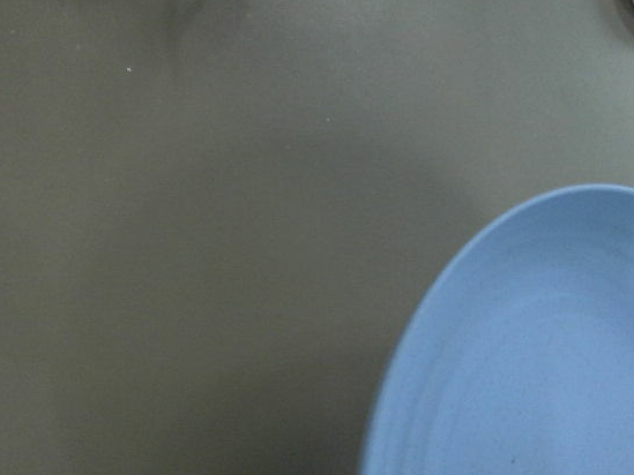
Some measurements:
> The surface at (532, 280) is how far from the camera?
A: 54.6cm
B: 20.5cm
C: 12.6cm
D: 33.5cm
B
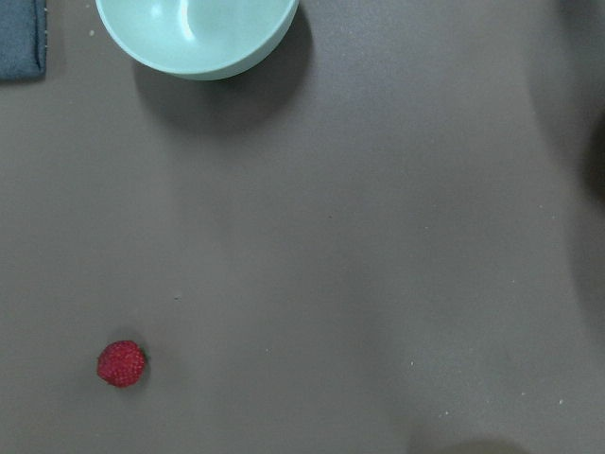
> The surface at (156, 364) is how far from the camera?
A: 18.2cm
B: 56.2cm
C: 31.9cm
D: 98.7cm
C
